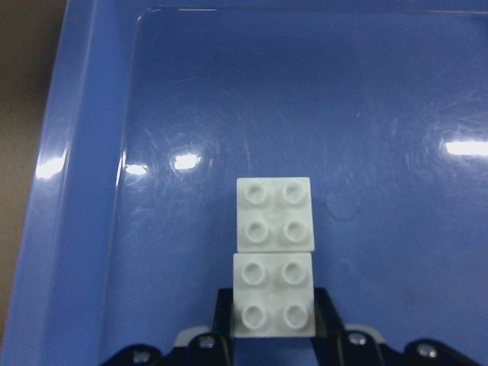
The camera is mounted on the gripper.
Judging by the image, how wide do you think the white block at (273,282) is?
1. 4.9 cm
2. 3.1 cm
2
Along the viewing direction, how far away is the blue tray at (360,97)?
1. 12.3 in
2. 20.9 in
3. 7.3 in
3
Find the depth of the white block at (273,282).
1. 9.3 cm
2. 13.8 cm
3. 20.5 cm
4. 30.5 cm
2
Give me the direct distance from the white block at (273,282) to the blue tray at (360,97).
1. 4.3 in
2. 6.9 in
1
